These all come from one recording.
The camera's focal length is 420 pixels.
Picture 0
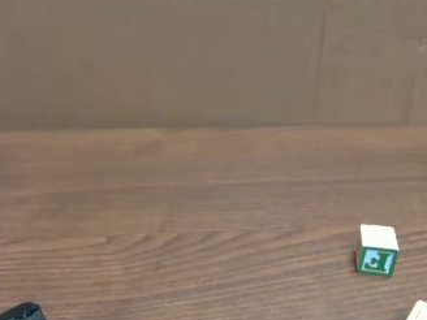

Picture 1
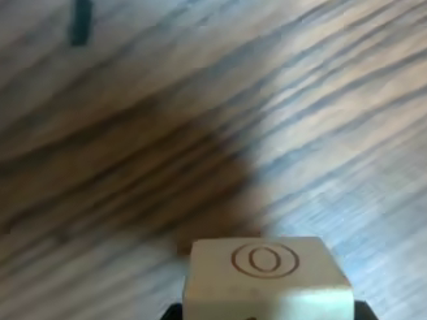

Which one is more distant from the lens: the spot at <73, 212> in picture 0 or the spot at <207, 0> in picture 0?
The spot at <207, 0> in picture 0
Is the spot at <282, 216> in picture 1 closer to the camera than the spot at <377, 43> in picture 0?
Yes
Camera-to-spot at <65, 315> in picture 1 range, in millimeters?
120 mm
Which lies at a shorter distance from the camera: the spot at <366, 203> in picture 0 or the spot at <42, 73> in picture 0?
The spot at <366, 203> in picture 0
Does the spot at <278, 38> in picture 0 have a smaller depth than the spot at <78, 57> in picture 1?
No
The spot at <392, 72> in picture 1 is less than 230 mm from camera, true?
Yes
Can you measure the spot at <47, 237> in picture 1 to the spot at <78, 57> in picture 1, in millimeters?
47 mm
